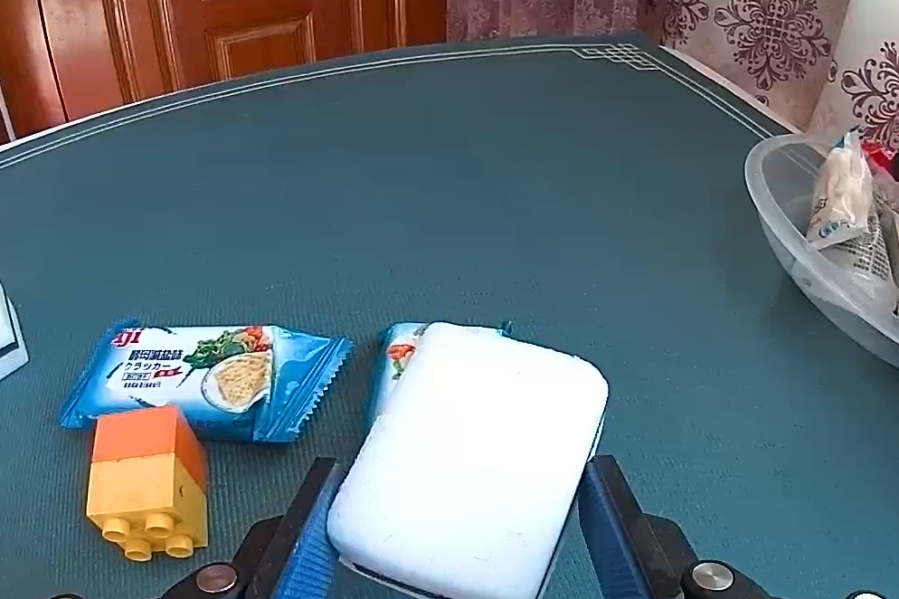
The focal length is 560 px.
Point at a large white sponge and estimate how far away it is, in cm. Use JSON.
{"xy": [470, 471], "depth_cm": 10.7}
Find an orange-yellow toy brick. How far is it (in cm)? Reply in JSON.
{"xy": [149, 485], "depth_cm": 14.4}
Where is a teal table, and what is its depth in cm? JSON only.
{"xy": [466, 177], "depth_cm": 32.0}
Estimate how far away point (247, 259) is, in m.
0.263
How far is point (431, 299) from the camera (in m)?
0.249
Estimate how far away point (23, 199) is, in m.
0.307
